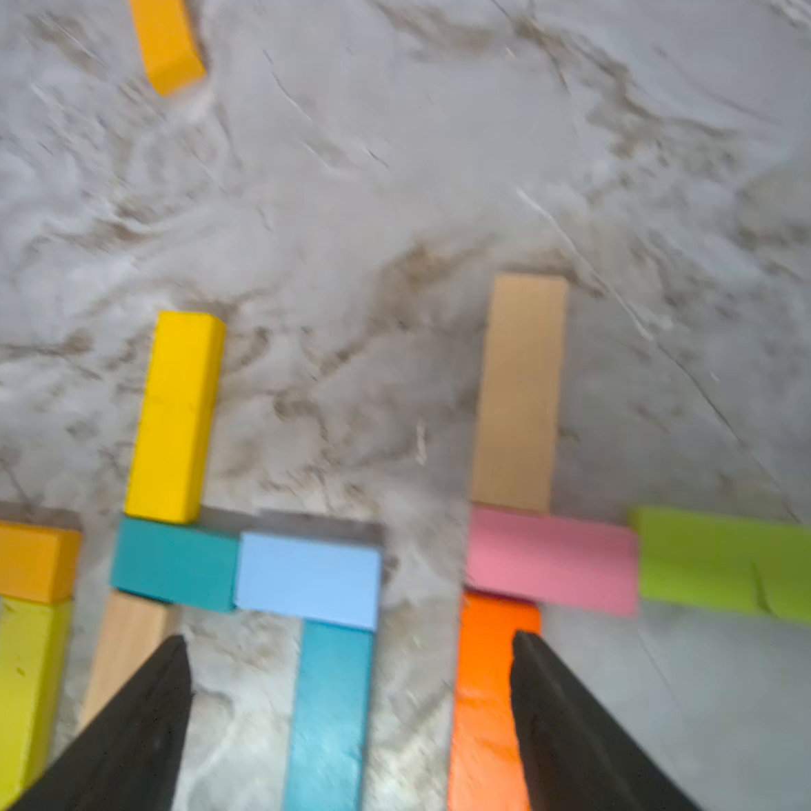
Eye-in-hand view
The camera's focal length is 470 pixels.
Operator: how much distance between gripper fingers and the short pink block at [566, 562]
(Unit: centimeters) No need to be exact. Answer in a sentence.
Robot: Measured at the fingertips, my distance to the short pink block at [566, 562] is 11 cm.
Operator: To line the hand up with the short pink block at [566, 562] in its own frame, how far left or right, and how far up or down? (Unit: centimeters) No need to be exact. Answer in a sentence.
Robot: In the gripper frame, pointing the fingers straight at the short pink block at [566, 562] calls for a shift of 8 cm right and 4 cm down.
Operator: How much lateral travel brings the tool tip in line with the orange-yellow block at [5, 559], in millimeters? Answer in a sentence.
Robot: To line the gripper up with the orange-yellow block at [5, 559], it needs to move 165 mm left.
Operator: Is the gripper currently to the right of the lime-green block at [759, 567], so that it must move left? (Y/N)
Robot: N.
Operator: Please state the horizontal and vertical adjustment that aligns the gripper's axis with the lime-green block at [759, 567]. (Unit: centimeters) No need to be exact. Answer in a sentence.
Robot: The sideways and vertical offset from the gripper's axis to the lime-green block at [759, 567] is 14 cm right and 3 cm down.
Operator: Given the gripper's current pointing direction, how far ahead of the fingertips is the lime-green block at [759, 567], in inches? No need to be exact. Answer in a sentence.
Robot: Depth-wise, along the approach, the lime-green block at [759, 567] lies in front of the fingers by 2 in.
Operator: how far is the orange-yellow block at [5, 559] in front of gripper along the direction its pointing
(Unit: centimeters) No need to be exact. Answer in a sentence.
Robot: In the gripper's forward direction, the gap from the tips to the orange-yellow block at [5, 559] measures 10 cm.
